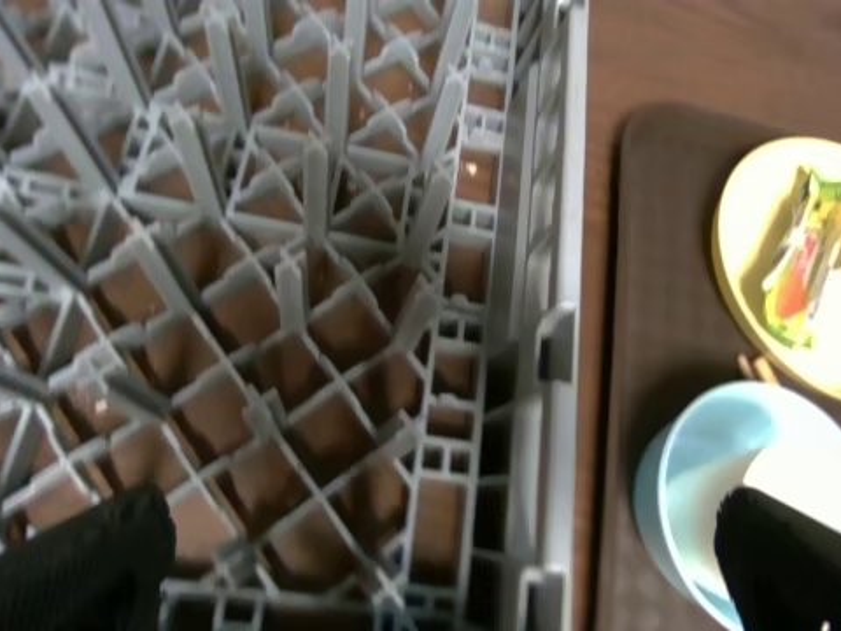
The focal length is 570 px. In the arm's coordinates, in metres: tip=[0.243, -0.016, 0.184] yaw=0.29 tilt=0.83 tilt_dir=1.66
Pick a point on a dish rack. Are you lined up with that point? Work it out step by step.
Dish rack: pixel (230, 198)
Spot straight below the gripper: (349, 523)
Gap right in the image ~ -0.073 m
Gap up in the image ~ 0.162 m
Image right, in the arm's axes = (cos(yaw), sin(yaw)) = (cos(0.29), sin(0.29)) = (0.958, 0.286)
Image up, in the arm's axes = (-sin(yaw), cos(yaw)) = (-0.286, 0.958)
Move = gap right * image right + gap up * image up = -0.073 * (0.958, 0.286) + 0.162 * (-0.286, 0.958) = (-0.116, 0.134) m
Target = tip + move = (0.243, -0.016) + (-0.116, 0.134) = (0.127, 0.118) m
Distance to move = sqrt((-0.116)**2 + 0.134**2) = 0.177 m
Lined up (within 0.02 m)? 0.177 >= 0.02, so no
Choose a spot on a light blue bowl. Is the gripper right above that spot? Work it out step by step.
Light blue bowl: pixel (747, 414)
Spot straight below the gripper: (349, 523)
Gap right in the image ~ 0.201 m
Gap up in the image ~ 0.055 m
Image right, in the arm's axes = (cos(yaw), sin(yaw)) = (cos(0.29), sin(0.29)) = (0.958, 0.286)
Image up, in the arm's axes = (-sin(yaw), cos(yaw)) = (-0.286, 0.958)
Move = gap right * image right + gap up * image up = 0.201 * (0.958, 0.286) + 0.055 * (-0.286, 0.958) = (0.177, 0.110) m
Target = tip + move = (0.243, -0.016) + (0.177, 0.110) = (0.420, 0.094) m
Distance to move = sqrt(0.177**2 + 0.110**2) = 0.208 m
Lined up (within 0.02 m)? 0.208 >= 0.02, so no
